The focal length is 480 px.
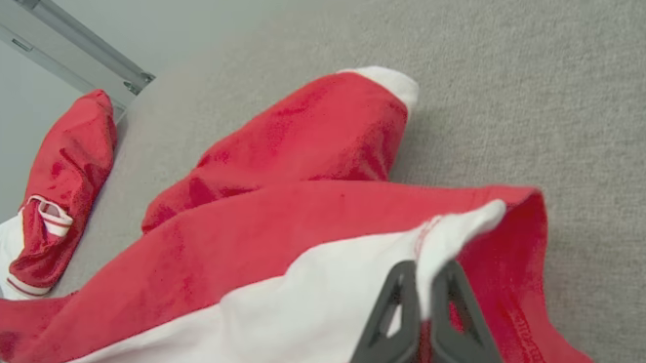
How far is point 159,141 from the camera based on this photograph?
509 millimetres

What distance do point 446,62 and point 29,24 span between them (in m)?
1.174

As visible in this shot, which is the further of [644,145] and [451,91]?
[451,91]

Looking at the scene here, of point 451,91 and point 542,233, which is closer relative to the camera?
point 542,233

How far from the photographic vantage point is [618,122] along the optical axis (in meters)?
0.175

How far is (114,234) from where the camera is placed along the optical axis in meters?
0.460

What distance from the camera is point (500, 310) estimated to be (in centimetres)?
12.8

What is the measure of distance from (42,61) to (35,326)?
3.514 feet

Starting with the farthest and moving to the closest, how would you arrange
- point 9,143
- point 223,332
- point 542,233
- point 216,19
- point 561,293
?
point 9,143 > point 216,19 > point 223,332 > point 561,293 > point 542,233

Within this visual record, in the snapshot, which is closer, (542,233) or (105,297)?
(542,233)

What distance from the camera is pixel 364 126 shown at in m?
0.210

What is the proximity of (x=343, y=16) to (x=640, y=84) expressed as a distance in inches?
9.90

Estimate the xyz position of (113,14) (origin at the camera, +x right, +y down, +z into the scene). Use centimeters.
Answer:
(-43.2, -34.8, 114.3)

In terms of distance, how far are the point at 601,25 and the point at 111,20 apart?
1147mm

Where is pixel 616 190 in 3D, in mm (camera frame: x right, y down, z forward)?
(106, 3, 161)

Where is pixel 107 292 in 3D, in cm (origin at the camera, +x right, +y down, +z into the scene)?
(-9.7, 5.1, 23.6)

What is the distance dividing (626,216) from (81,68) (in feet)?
4.237

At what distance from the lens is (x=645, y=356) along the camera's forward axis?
0.129 meters

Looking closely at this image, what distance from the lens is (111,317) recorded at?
23.1 centimetres

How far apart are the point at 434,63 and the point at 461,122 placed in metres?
0.054

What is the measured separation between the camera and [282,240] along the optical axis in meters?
0.190

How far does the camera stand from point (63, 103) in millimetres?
1195

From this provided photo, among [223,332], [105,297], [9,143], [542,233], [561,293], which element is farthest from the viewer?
[9,143]
